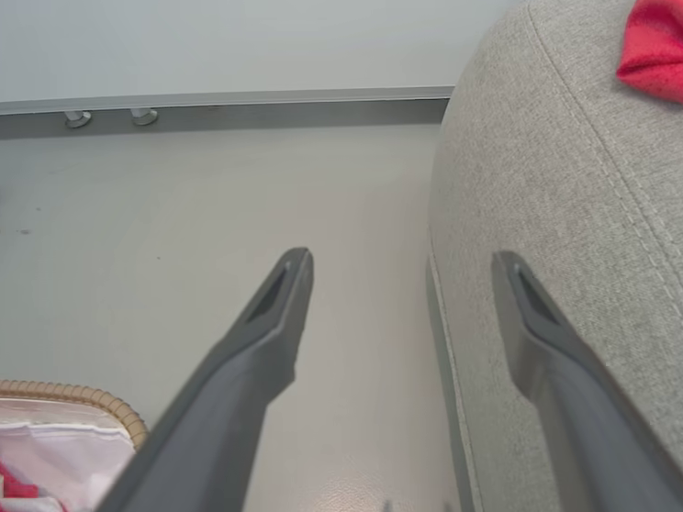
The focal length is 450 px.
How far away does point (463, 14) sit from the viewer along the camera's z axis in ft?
1.717

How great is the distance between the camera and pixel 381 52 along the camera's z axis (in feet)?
1.860

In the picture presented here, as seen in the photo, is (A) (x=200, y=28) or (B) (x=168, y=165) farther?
(B) (x=168, y=165)

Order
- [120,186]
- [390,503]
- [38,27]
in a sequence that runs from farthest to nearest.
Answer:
[120,186], [38,27], [390,503]

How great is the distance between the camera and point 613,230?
164 millimetres

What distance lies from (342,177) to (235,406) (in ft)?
1.836

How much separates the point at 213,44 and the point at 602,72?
495mm

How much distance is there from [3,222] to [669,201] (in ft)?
2.377

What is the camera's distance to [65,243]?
586mm

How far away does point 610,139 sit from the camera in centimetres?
17.8

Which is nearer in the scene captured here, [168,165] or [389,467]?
[389,467]

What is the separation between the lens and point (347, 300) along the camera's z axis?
0.511m

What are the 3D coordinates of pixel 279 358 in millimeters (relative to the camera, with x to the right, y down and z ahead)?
(-11, 19, 88)

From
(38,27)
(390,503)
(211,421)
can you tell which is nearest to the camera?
(211,421)

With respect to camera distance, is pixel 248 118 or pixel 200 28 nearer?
pixel 200 28

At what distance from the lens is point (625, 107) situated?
0.180m

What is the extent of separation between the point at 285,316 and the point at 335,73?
565 millimetres

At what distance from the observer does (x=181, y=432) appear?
6.9 cm

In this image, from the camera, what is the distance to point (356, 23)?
1.759ft

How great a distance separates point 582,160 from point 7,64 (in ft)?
2.276

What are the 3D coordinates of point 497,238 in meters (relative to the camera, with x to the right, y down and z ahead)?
(0.081, -0.009, 0.228)

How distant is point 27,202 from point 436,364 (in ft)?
1.891

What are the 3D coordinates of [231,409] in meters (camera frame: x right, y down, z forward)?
(-0.017, 0.024, 0.073)
